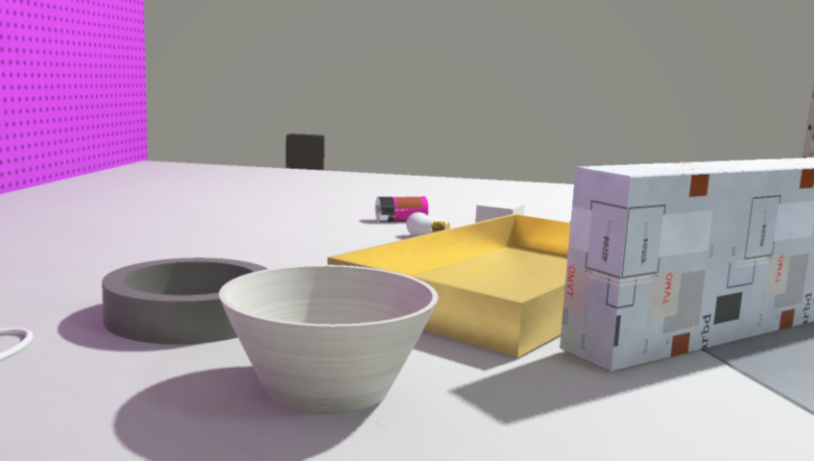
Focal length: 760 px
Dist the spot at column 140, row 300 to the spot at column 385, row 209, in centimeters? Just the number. 38.0
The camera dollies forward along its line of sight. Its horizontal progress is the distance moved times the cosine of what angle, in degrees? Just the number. 11
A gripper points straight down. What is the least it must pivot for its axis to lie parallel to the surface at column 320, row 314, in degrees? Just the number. 25
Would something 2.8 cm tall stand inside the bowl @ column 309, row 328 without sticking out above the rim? yes
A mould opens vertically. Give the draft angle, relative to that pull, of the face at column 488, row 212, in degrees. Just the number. 0
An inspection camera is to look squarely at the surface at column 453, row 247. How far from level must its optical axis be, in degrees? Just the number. 0
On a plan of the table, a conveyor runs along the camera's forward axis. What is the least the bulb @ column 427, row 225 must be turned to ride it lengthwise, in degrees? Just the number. 66
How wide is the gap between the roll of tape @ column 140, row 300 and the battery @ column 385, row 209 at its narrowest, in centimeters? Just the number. 27.9
